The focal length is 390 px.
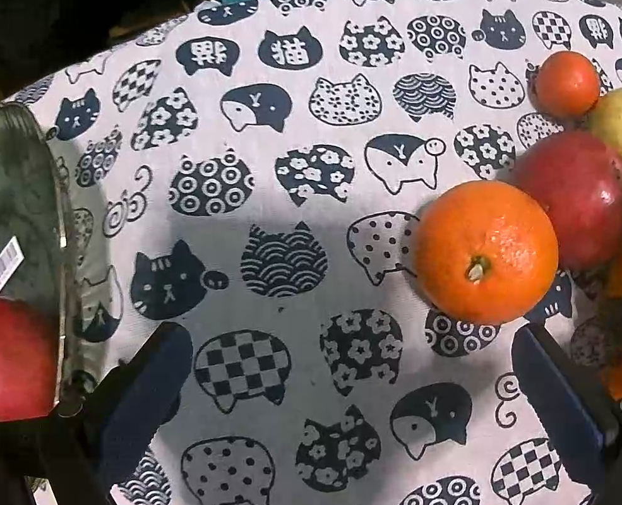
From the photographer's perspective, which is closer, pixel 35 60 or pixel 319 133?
pixel 319 133

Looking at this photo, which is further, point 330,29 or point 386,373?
point 330,29

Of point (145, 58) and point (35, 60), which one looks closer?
point (145, 58)

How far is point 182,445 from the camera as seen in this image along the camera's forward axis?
0.487ft

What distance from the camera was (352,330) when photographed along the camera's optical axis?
17.1 centimetres

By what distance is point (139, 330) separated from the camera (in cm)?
16.4

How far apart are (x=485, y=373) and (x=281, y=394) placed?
0.096 meters

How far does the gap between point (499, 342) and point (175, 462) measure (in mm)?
163

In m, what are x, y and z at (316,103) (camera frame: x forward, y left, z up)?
(0.205, -0.002, 0.083)

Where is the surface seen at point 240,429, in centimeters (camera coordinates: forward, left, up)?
(14.8, 3.0, -7.4)

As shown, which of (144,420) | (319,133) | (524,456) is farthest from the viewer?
(319,133)

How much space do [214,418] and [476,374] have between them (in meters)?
0.121

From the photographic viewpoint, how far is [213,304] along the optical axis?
165 millimetres

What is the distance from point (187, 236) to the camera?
17.3 centimetres

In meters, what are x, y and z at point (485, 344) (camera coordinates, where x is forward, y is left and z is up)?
(0.173, -0.084, -0.047)

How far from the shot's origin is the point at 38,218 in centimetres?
19.9

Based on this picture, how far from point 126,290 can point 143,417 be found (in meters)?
0.098

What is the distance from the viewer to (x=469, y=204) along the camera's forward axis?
141 millimetres

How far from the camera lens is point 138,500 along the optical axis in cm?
14.9

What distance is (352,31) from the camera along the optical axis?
21.5cm

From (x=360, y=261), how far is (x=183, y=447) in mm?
119

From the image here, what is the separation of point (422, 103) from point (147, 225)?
0.548 feet

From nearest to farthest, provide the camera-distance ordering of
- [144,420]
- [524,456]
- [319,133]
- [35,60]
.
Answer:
[144,420], [524,456], [319,133], [35,60]
